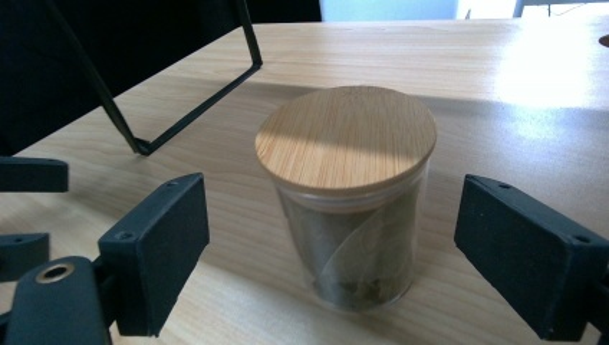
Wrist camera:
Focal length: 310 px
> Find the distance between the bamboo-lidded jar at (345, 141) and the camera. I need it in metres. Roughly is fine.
approximately 0.11 metres
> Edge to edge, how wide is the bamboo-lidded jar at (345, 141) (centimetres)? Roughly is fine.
approximately 6 centimetres
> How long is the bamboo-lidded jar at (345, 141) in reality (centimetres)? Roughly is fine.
approximately 10 centimetres
